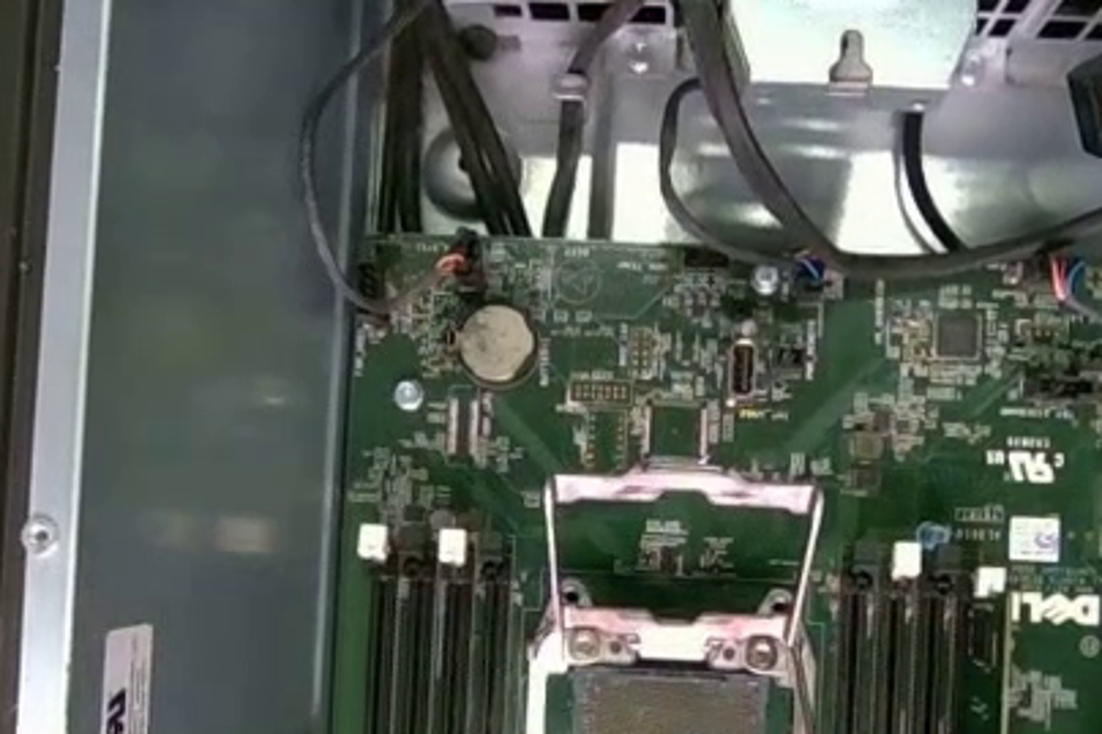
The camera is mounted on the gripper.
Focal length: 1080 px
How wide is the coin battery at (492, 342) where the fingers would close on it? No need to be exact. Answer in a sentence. I'd estimate 22 mm.
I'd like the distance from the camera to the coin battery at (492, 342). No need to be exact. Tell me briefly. 287 mm, roughly.
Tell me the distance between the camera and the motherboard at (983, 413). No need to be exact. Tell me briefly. About 287 mm from the camera.
